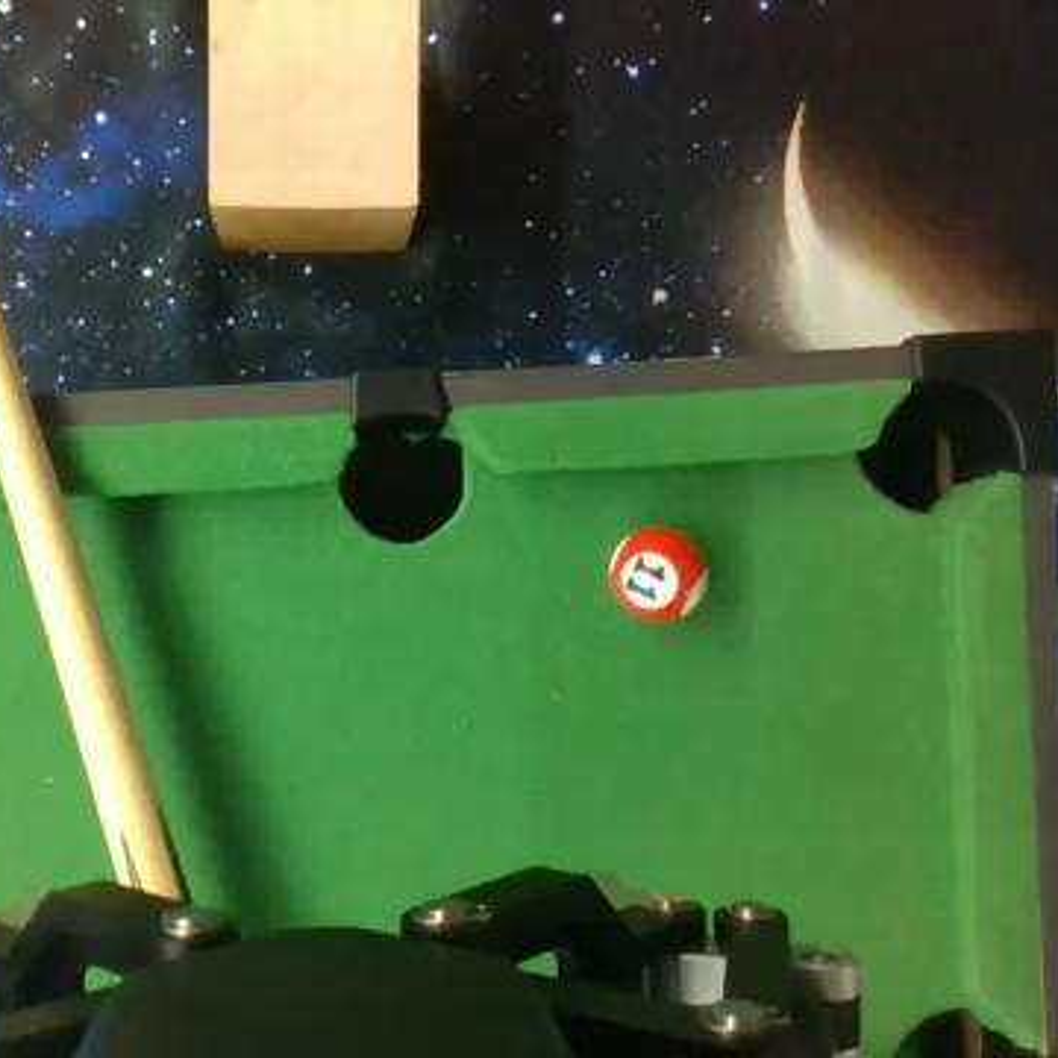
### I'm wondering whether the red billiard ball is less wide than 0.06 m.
Yes

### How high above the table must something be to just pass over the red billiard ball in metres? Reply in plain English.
Its top is 0.077 m up.

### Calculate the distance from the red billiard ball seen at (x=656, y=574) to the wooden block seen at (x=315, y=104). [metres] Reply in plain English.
Close to 0.154 m.

